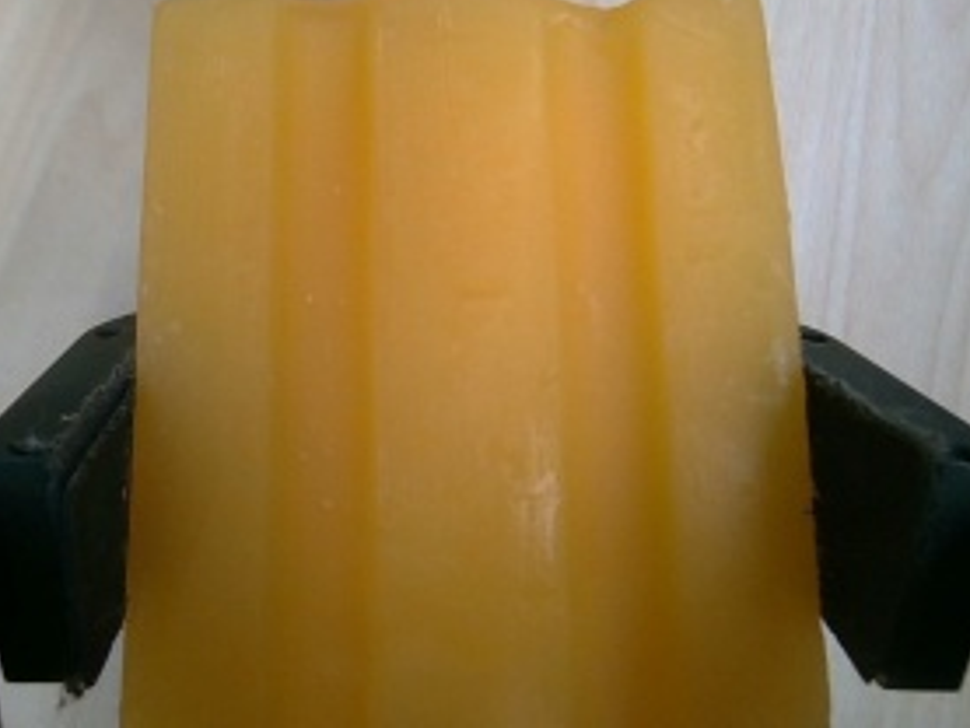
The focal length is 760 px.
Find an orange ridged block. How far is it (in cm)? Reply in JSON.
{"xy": [470, 509], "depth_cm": 7.2}
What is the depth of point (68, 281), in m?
0.174
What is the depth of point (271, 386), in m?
0.075
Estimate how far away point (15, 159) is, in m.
0.179
